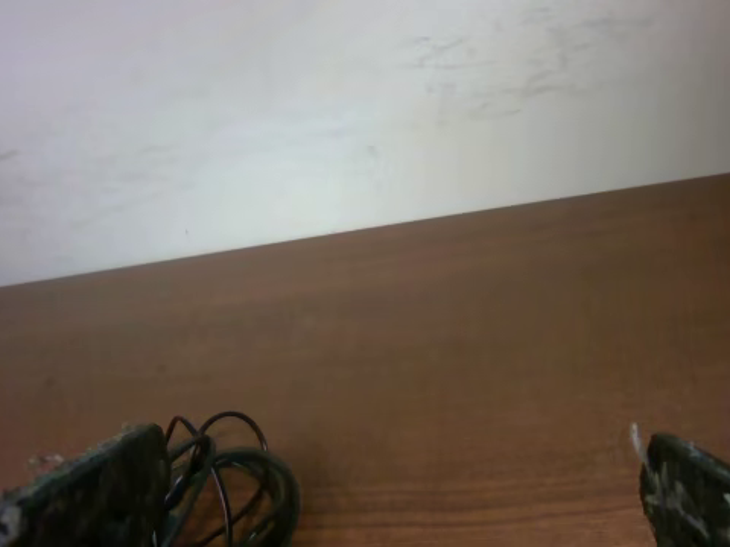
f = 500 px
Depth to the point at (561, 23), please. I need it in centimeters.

50.4cm

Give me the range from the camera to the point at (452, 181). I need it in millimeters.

601mm

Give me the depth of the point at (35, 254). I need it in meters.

0.717m

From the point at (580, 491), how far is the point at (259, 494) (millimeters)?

190mm

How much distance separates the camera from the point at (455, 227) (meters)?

0.588m

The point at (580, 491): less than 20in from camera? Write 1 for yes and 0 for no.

1

